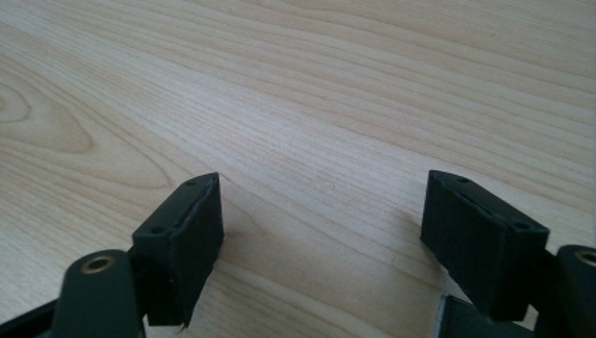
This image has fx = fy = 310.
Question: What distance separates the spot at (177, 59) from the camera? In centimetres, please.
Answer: 15.2 centimetres

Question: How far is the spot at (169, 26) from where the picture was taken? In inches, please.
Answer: 6.5 inches

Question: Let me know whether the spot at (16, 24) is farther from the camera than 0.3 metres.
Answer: no

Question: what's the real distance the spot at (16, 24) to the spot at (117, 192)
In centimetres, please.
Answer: 12.9 centimetres

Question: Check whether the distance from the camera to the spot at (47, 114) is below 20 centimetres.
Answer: yes

